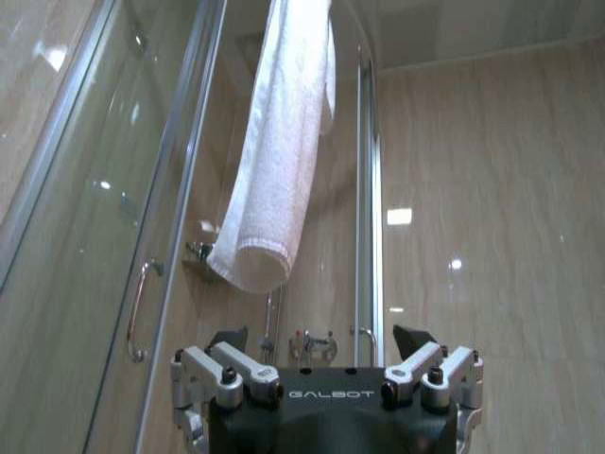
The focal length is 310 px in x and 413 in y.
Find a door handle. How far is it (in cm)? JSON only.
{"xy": [137, 354], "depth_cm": 57.4}
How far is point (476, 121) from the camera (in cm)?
154.7
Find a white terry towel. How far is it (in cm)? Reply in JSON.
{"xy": [255, 250], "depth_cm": 54.7}
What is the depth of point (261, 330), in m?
1.367
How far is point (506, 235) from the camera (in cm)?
130.3
